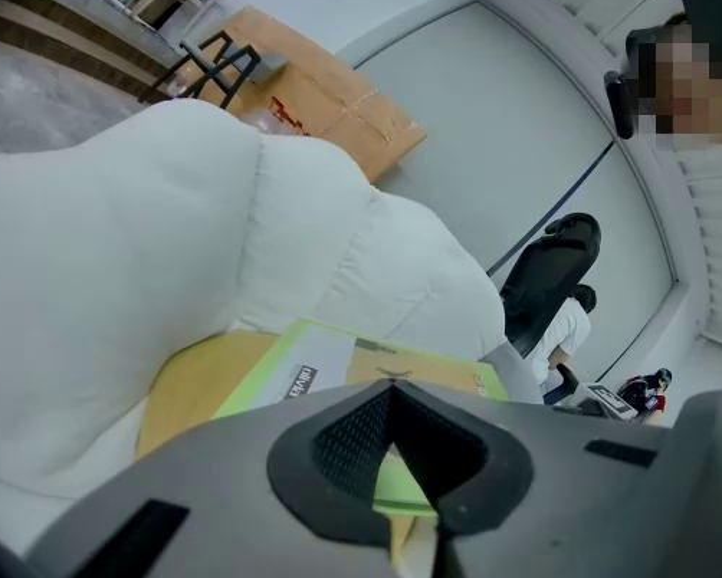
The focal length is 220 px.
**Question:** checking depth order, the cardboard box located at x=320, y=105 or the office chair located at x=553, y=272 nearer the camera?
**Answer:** the office chair

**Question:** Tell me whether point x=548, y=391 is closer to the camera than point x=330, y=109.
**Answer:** yep

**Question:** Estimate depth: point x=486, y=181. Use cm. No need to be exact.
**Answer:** around 114 cm

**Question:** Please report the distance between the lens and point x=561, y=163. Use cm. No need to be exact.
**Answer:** around 99 cm

